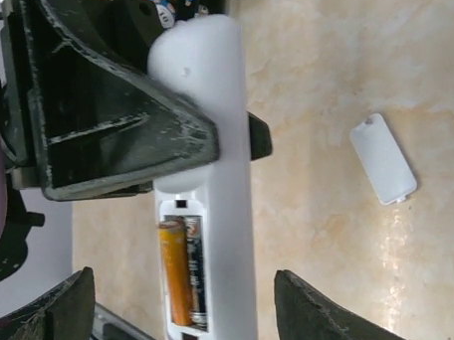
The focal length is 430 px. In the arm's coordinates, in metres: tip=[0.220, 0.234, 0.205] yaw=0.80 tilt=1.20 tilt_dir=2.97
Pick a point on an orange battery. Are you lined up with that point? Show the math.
Orange battery: at (172, 228)
Going straight down, the gripper lands at: (227, 274)
Offset right in the image ≈ -0.020 m
Offset up in the image ≈ 0.017 m
Image right, in the arm's axes = (cos(yaw), sin(yaw)) = (cos(0.80), sin(0.80)) = (0.697, 0.717)
Image up, in the arm's axes = (-sin(yaw), cos(yaw)) = (-0.717, 0.697)
Move = offset right × image right + offset up × image up = -0.020 × (0.697, 0.717) + 0.017 × (-0.717, 0.697) = (-0.026, -0.002) m
New position = tip + move = (0.220, 0.234) + (-0.026, -0.002) = (0.194, 0.232) m
Distance to move = √((-0.026)² + (-0.002)²) = 0.026 m
Lined up (within 0.02 m)? 0.026 ≥ 0.02, so no
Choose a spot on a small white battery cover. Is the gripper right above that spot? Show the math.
Small white battery cover: at (386, 170)
Going straight down, the gripper lands at: (227, 274)
Offset right in the image ≈ -0.038 m, ignoring height (the point only appears right of the landing spot because of the viewpoint)
Offset up in the image ≈ 0.055 m
Image right, in the arm's axes = (cos(yaw), sin(yaw)) = (cos(0.80), sin(0.80)) = (0.697, 0.717)
Image up, in the arm's axes = (-sin(yaw), cos(yaw)) = (-0.717, 0.697)
Move = offset right × image right + offset up × image up = -0.038 × (0.697, 0.717) + 0.055 × (-0.717, 0.697) = (-0.066, 0.011) m
New position = tip + move = (0.220, 0.234) + (-0.066, 0.011) = (0.154, 0.245) m
Distance to move = √((-0.066)² + 0.011²) = 0.067 m
Lined up (within 0.02 m)? 0.067 ≥ 0.02, so no
